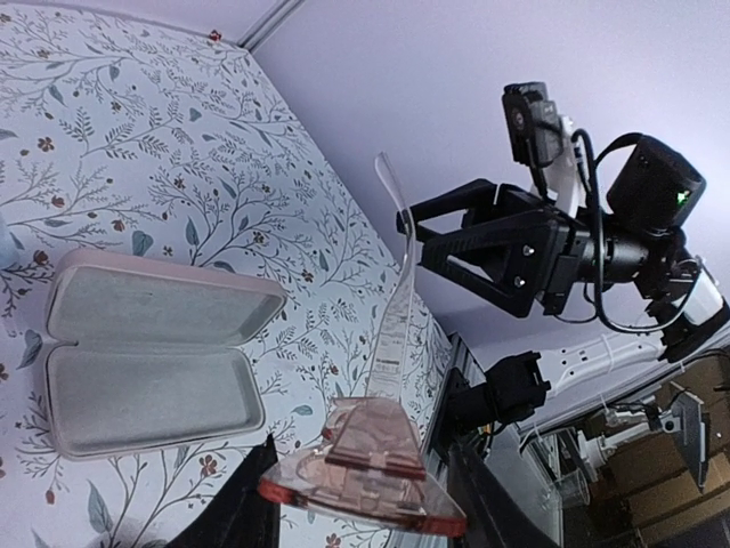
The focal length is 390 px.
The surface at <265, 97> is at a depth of 61.6 cm.
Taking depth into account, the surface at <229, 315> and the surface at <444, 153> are 51.7 cm apart.
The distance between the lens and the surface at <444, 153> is 65.3 cm.
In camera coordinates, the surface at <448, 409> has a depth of 54.5 cm.
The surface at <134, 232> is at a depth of 28.4 cm.
